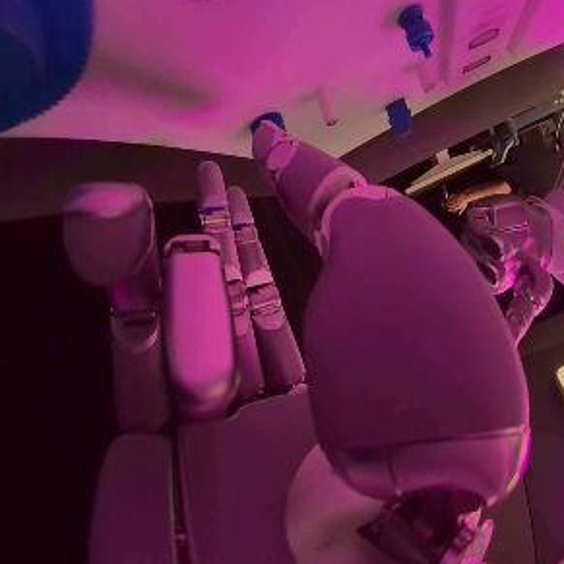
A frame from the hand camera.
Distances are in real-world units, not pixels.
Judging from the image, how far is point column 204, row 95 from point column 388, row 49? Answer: Estimated: 10.4 cm.
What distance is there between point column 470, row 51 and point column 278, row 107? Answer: The distance is about 13.6 cm.
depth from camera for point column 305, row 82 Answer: Its depth is about 12.7 cm.
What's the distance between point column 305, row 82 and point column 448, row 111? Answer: The distance is about 24.1 cm.
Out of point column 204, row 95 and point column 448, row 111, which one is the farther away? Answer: I'd go with point column 448, row 111.
